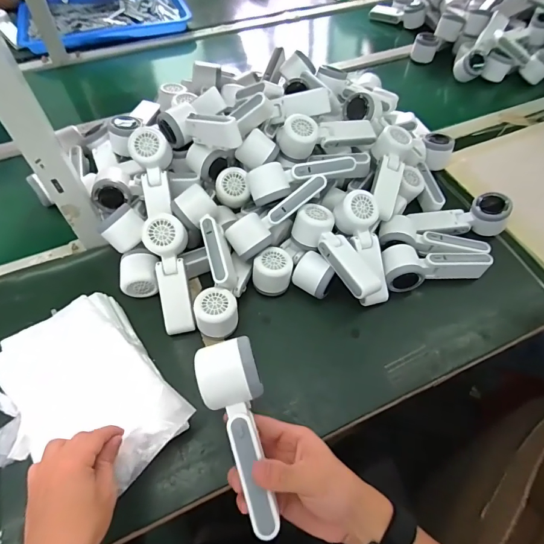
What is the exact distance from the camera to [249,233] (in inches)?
21.18

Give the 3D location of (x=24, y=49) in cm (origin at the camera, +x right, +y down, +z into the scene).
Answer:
(-66.2, -59.4, 99.1)

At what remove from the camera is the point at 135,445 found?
404mm

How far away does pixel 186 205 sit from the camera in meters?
0.543

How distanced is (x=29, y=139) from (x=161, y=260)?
21.2 cm

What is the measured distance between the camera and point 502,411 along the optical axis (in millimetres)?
868

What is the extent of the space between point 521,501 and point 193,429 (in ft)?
1.584

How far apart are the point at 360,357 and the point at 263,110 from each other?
399mm

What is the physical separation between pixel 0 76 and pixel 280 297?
425mm

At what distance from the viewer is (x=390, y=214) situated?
58.3cm

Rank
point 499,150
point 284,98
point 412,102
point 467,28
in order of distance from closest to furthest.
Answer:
1. point 284,98
2. point 499,150
3. point 467,28
4. point 412,102

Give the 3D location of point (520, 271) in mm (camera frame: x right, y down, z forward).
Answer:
(390, -1, 582)

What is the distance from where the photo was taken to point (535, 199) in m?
0.715

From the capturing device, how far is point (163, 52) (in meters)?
1.146

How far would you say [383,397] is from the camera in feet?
1.596

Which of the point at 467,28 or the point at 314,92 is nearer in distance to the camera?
the point at 314,92

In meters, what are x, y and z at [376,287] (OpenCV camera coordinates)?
(0.141, 0.021, 0.502)

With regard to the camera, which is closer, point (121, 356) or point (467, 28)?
point (121, 356)

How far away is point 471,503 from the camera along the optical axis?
0.661 metres

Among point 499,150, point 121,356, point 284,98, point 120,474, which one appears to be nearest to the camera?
point 120,474

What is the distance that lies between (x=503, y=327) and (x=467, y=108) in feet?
2.253

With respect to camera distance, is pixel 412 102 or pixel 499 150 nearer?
pixel 499 150

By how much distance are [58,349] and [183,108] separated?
0.398 meters
